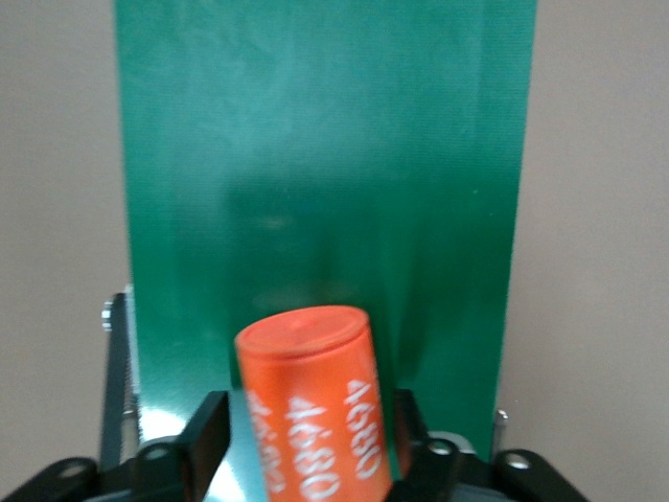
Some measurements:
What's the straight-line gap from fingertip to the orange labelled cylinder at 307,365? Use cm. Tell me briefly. From the fingertips, the distance to the orange labelled cylinder at 307,365 comes to 5.0 cm.
